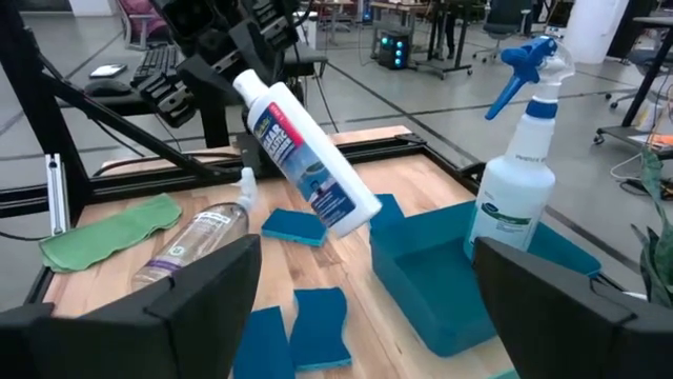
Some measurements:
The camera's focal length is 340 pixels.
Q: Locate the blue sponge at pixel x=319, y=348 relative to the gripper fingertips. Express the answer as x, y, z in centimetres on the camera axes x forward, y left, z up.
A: (28.0, 3.1, -16.3)
